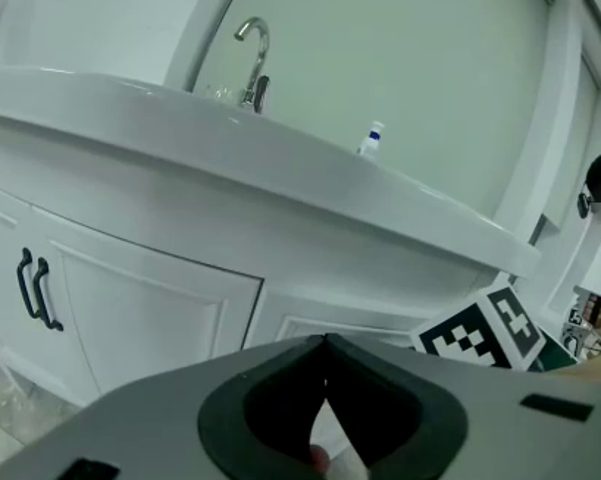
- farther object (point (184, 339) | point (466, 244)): point (184, 339)
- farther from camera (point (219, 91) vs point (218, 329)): point (219, 91)
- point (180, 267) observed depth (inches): 8
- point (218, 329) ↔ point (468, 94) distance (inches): 47
